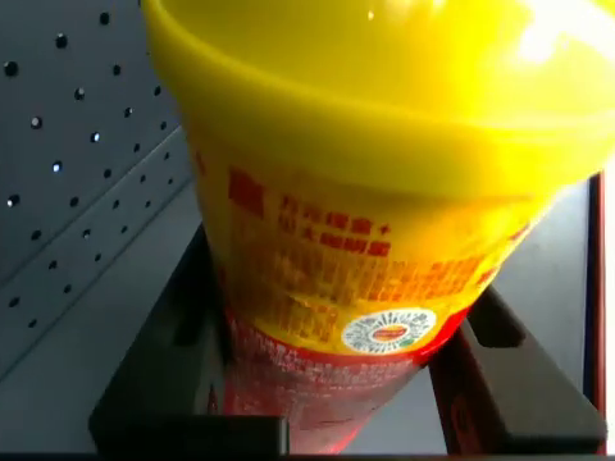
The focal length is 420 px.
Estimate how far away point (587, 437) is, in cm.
6.3
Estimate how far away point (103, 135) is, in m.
0.234
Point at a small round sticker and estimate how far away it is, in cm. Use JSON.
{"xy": [382, 332], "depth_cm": 6.9}
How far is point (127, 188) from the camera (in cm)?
26.8
